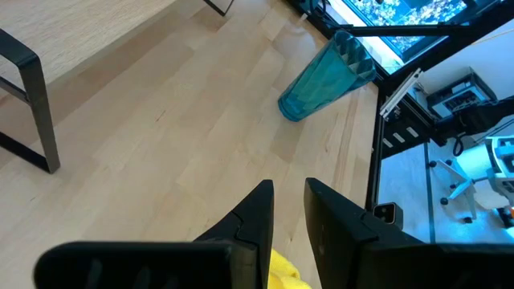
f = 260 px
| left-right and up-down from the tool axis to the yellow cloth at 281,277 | right 1.7cm and down 21.0cm |
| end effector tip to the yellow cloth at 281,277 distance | 26.1cm |
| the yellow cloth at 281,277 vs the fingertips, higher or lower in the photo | lower |
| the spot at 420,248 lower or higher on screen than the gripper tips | lower |
